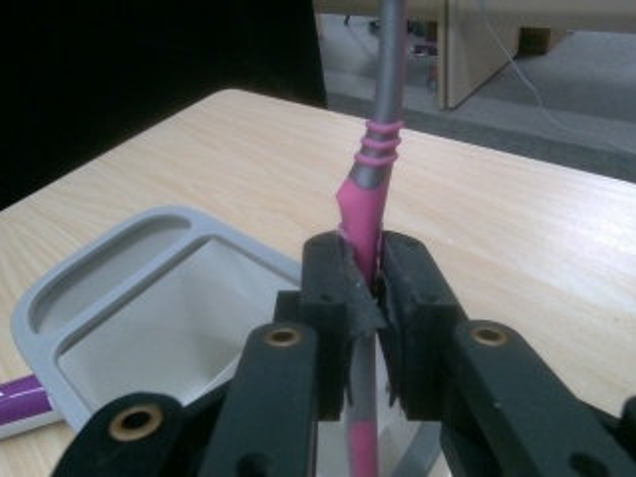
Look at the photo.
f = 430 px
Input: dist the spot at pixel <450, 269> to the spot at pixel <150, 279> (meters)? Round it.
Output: Around 0.19 m
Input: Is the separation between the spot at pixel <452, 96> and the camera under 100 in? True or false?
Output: True
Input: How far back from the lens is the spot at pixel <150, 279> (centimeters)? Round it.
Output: Around 16 cm
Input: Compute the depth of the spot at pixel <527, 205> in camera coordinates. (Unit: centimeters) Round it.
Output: Around 31 cm
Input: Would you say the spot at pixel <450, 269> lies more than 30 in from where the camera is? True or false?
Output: False
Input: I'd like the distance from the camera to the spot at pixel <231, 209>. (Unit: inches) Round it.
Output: Around 15 in
